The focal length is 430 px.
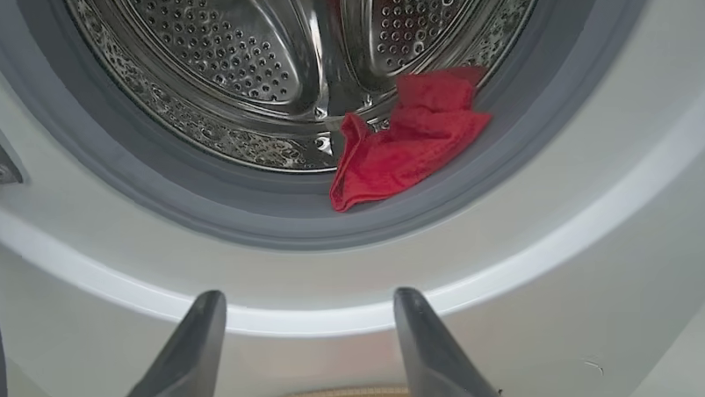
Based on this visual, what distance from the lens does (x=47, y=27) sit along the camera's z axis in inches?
8.46

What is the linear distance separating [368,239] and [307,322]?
86mm

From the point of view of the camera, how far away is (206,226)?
0.928 ft

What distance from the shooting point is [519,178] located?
0.287 meters

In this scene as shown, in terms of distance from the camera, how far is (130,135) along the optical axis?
0.250 metres

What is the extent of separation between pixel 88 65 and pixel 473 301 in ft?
1.020

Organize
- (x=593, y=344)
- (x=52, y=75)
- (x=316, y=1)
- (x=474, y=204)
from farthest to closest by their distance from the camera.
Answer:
1. (x=316, y=1)
2. (x=593, y=344)
3. (x=474, y=204)
4. (x=52, y=75)

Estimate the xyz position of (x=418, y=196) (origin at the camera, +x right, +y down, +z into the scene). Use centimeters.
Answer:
(4.3, 0.0, 28.9)

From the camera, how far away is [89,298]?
28.5cm

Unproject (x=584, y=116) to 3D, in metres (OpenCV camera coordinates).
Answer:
(0.132, -0.046, 0.266)

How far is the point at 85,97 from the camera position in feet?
0.760

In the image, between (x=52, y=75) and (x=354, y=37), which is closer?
(x=52, y=75)

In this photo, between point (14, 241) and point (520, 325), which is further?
point (520, 325)

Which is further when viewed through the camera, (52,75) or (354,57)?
(354,57)

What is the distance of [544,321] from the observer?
369 mm

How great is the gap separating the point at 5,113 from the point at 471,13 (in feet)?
1.671

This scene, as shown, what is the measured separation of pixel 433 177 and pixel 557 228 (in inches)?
3.56

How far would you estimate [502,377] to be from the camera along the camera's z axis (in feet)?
1.382

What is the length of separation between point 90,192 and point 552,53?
10.84 inches

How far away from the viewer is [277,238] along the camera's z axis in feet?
0.979

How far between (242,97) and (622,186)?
44.3 centimetres

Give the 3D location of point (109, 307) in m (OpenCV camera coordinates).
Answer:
(-0.181, 0.080, 0.294)

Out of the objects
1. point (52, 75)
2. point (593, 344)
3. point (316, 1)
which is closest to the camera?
point (52, 75)
